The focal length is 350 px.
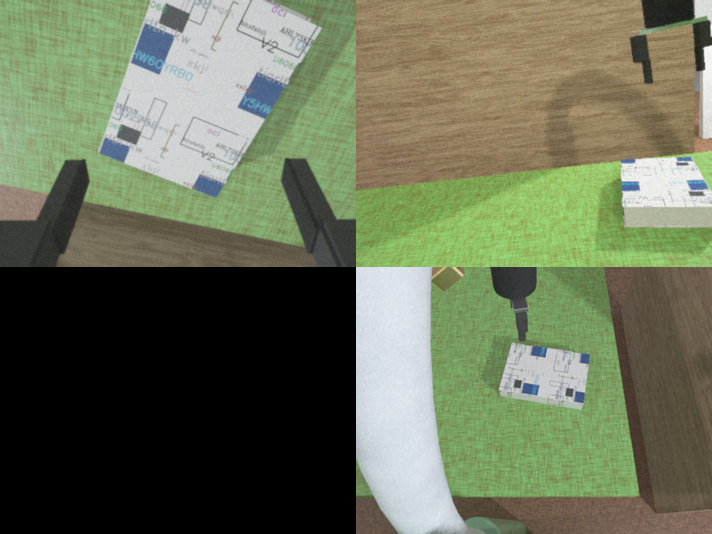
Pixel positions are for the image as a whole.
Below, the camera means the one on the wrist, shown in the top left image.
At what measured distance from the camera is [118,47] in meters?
0.307

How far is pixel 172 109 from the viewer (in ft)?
0.977

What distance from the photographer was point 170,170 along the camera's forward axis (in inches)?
13.00

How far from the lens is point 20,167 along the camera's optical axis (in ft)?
1.265

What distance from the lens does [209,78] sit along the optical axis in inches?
11.04

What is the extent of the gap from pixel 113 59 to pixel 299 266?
73.1 cm

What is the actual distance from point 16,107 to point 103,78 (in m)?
0.099

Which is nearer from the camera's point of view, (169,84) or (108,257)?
(169,84)

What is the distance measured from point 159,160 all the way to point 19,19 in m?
0.176

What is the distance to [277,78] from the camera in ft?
0.904

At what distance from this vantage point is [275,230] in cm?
40.0

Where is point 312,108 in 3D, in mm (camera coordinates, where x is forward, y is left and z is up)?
(320, -125, 23)

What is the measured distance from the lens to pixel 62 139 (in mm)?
361

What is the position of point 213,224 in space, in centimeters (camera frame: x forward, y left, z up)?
(40.3, -4.1, -10.7)

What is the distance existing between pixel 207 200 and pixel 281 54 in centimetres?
18.7

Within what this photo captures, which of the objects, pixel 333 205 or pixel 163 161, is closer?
pixel 163 161

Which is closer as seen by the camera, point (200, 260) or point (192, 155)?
point (192, 155)
